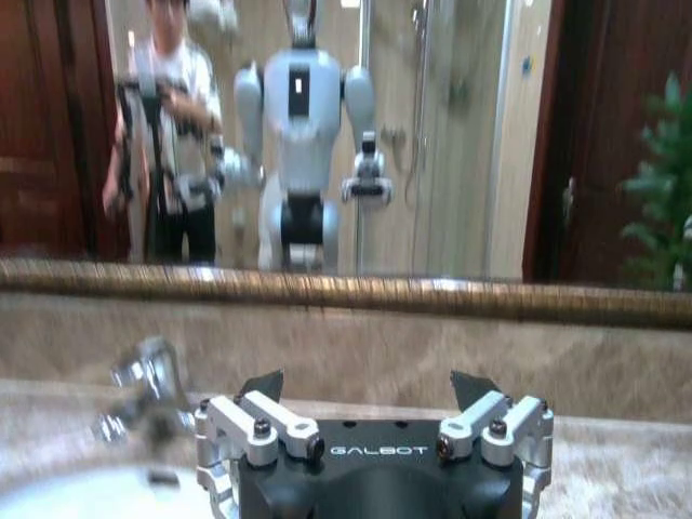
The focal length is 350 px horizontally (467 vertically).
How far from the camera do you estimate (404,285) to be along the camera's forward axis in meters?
0.540

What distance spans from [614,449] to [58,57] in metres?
2.390

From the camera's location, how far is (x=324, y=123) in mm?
1230

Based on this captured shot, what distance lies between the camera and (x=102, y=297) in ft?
1.877

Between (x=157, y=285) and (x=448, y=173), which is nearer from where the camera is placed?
(x=157, y=285)

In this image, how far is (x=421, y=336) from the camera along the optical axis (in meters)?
0.552

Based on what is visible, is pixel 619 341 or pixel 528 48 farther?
pixel 528 48

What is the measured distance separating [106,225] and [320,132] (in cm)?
139.9

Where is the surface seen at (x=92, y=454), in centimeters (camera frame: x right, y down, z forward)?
(-37.1, 20.9, 49.1)

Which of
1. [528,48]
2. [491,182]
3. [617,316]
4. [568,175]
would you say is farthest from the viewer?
[491,182]

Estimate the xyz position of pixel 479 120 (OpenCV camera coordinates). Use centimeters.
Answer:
(85.6, -70.8, 239.8)

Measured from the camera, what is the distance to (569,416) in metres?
0.560

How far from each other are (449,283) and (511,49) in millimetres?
1810

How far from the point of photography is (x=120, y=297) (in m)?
0.570

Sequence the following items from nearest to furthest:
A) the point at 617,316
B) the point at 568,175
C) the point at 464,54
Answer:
the point at 617,316, the point at 568,175, the point at 464,54

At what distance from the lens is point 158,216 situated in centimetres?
163.2

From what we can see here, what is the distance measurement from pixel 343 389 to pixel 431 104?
8.200 feet

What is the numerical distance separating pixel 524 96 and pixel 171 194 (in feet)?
5.790

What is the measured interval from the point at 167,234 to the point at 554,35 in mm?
1853

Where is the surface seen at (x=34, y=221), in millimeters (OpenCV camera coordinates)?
(-1702, -148, 1849)

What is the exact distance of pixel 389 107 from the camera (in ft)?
9.177

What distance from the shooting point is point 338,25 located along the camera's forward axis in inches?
107.52

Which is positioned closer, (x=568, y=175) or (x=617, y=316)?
(x=617, y=316)
